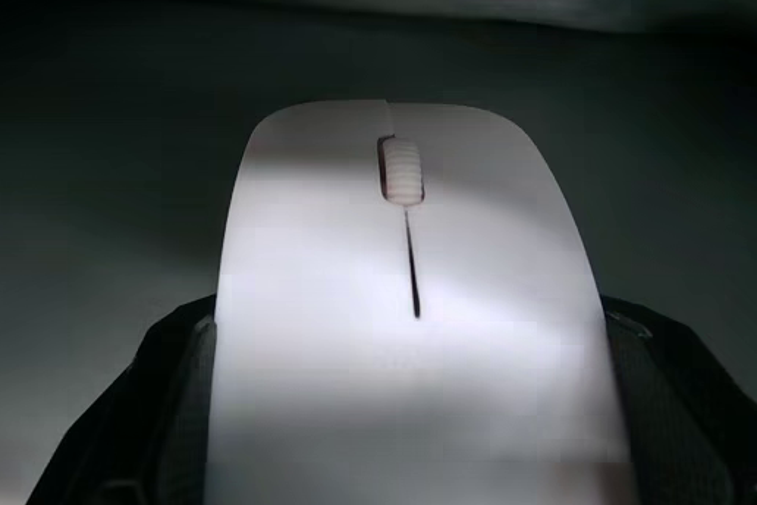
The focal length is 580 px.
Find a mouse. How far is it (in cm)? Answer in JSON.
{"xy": [418, 442], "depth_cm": 7.1}
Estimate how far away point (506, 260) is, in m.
0.083
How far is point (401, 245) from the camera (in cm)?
8.3
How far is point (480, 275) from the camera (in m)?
0.081
